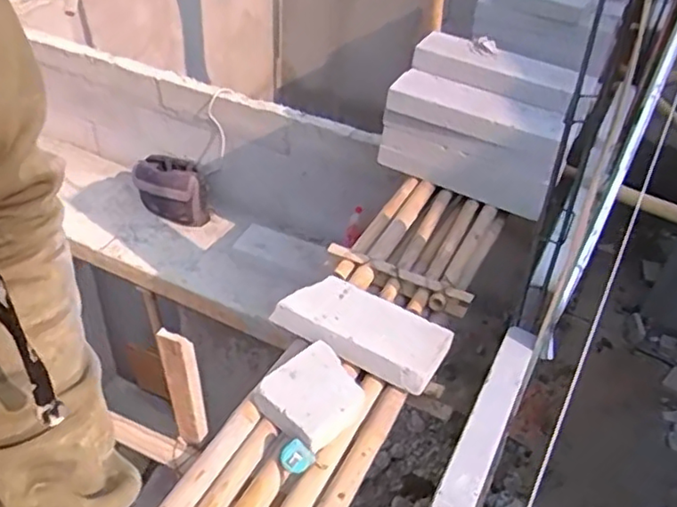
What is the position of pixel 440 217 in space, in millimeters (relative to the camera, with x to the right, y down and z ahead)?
(361, -128, 2251)

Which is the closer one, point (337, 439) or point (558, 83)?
point (337, 439)

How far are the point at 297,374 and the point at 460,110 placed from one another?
1.085 m

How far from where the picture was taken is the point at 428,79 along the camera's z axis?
2237 millimetres

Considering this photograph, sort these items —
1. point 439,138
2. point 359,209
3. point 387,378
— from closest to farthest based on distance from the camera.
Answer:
1. point 387,378
2. point 439,138
3. point 359,209

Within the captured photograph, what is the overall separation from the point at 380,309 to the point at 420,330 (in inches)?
4.94

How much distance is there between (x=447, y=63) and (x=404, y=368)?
1.174m

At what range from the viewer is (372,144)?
8.697 ft

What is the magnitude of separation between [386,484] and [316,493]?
2.738 ft

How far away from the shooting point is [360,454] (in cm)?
144.3

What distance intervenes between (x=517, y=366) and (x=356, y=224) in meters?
1.387

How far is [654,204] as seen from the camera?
103.75 inches

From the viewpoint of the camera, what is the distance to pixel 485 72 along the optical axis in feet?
7.191

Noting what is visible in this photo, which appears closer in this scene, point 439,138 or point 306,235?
point 439,138

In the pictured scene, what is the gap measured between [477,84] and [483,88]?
24mm

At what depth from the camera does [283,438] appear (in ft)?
4.759

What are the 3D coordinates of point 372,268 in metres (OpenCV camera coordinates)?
(0.100, 0.043, 1.861)

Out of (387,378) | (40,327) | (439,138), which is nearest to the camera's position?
(40,327)

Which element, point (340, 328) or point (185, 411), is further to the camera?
point (340, 328)

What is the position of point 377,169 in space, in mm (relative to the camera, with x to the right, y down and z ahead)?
(160, -349, 2631)

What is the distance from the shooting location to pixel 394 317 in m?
1.716

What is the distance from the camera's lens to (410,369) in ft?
5.082

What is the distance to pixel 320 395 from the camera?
148.7 cm
